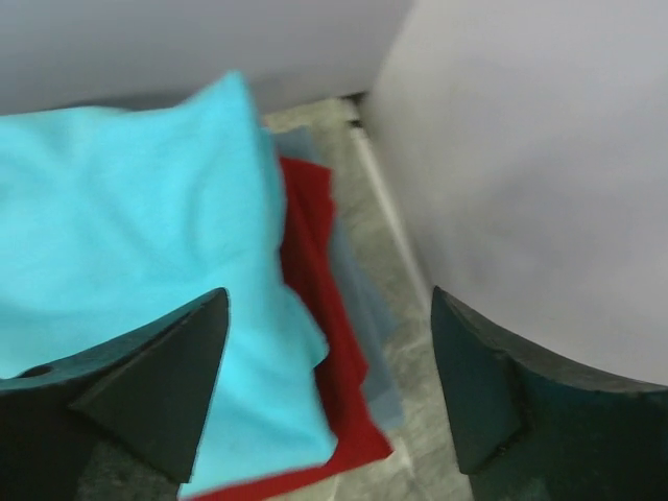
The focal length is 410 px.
point (531,395) distance to camera (centimetres): 6.8
lens-to-point (394,387) distance (centimetres): 30.0
point (23,67) depth from viewpoint (centimetres): 19.6
estimated depth of point (197,186) (centimetres): 19.0
point (586,210) depth estimate (centimetres): 20.1
point (16,154) vs point (367,39) nearer: point (16,154)
